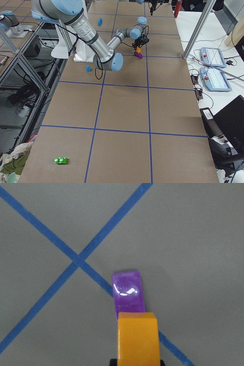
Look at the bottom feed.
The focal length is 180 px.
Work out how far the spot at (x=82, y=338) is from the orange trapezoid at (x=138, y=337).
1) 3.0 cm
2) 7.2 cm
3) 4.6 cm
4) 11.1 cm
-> 4)
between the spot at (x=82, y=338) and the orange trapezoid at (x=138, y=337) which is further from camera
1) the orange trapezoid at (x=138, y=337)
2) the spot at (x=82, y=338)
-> 2)
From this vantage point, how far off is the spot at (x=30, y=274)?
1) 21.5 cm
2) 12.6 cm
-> 1)
